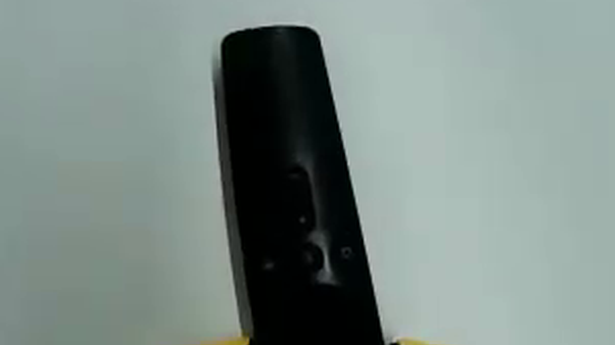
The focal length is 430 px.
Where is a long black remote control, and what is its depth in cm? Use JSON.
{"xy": [317, 333], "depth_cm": 10.8}
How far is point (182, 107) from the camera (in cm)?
15.5
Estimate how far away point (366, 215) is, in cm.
14.4
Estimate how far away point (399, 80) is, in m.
0.167
